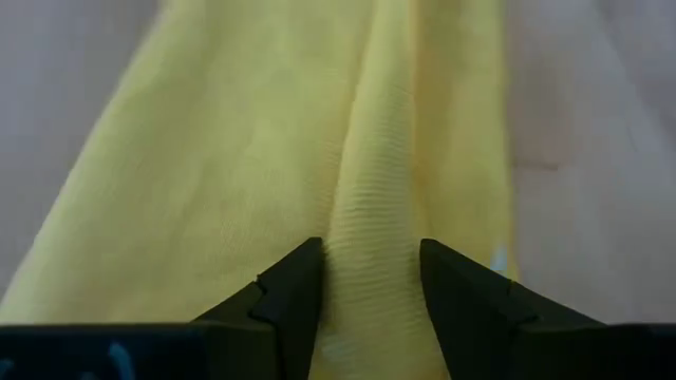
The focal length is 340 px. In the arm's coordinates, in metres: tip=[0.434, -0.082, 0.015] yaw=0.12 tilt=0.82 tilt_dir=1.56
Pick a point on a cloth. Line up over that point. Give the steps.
Cloth: pixel (370, 265)
Going straight down, the gripper lands at: (372, 253)
Gap right in the picture ≈ -0.001 m
Gap up in the picture ≈ -0.004 m
Picture right, in the arm's axes = (cos(yaw), sin(yaw)) = (cos(0.12), sin(0.12)) = (0.993, 0.120)
Picture up, in the arm's axes = (-sin(yaw), cos(yaw)) = (-0.120, 0.993)
Move = gap right × picture right + gap up × picture up = -0.001 × (0.993, 0.120) + (-0.004) × (-0.120, 0.993) = (-0.001, -0.004) m
New position = tip + move = (0.434, -0.082) + (-0.001, -0.004) = (0.433, -0.086) m
Length of the move = √((-0.001)² + (-0.004)²) = 0.004 m
Lined up to begin with (within 0.02 m)? 0.004 < 0.02, so yes
